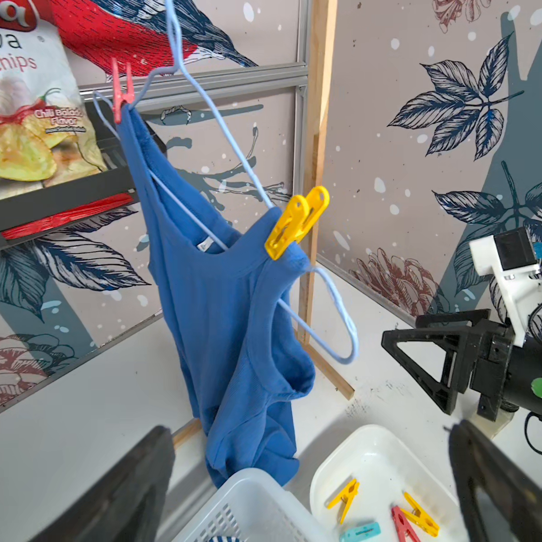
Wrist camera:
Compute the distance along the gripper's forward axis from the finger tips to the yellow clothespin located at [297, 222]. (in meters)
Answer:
~0.099 m
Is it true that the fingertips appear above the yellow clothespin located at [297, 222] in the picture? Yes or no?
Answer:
no
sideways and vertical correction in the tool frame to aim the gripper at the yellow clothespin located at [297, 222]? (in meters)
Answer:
0.005 m to the left, then 0.031 m up
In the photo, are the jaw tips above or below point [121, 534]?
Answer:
above
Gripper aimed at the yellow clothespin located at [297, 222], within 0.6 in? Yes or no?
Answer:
no
